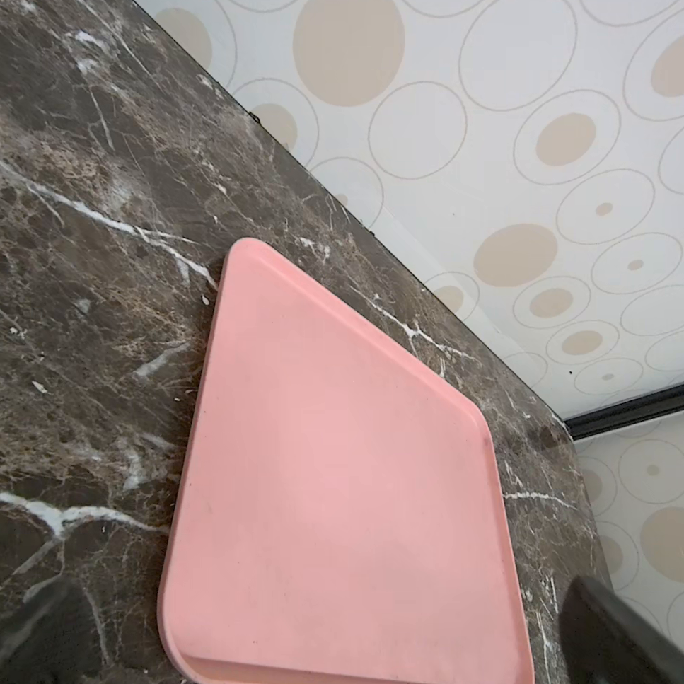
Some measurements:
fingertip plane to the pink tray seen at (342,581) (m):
0.15
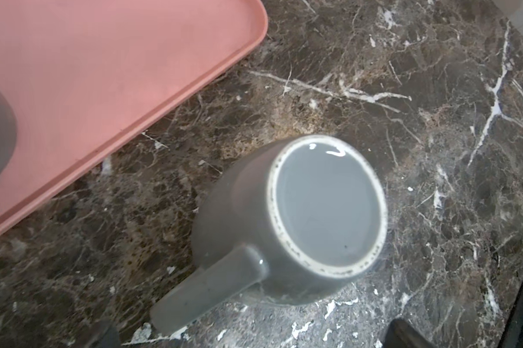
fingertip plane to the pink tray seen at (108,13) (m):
0.18
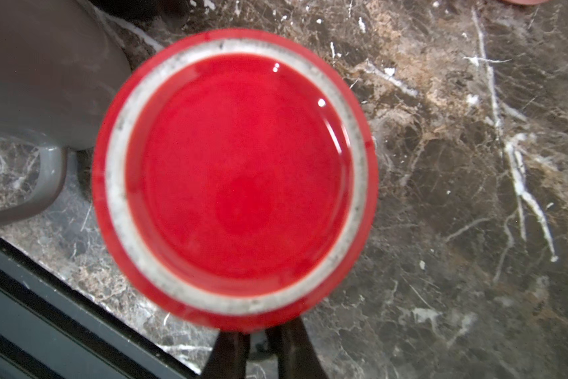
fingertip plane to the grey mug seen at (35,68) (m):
0.04
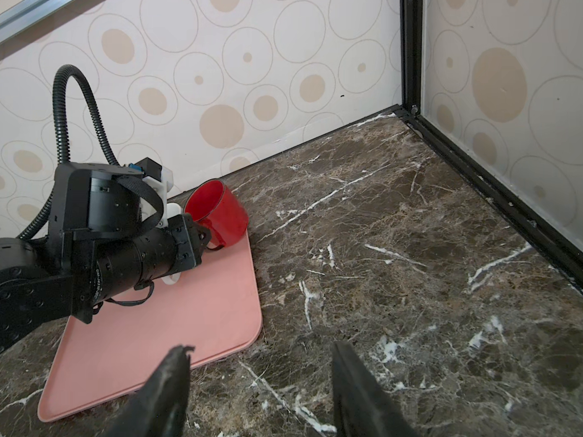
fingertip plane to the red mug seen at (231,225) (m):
0.35
